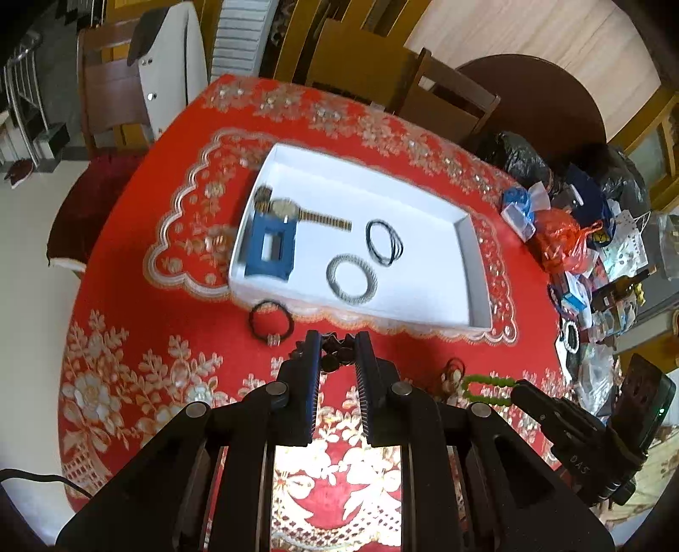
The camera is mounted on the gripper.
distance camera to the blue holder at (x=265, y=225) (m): 0.266
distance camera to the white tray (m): 0.349
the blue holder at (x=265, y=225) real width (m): 0.046
